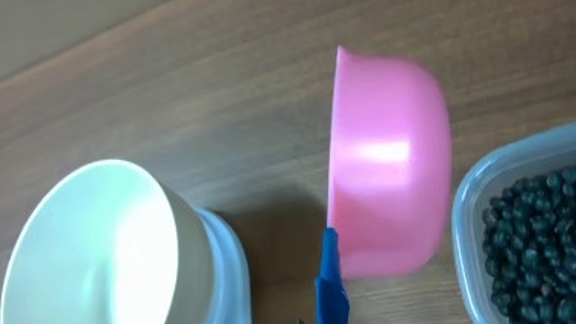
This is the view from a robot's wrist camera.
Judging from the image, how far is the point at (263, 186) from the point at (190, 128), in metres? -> 0.111
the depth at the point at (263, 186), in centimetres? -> 42.0
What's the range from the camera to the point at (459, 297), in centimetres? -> 31.1
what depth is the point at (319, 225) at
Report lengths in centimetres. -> 38.0
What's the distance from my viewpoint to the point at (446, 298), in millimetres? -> 315
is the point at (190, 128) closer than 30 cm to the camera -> No.
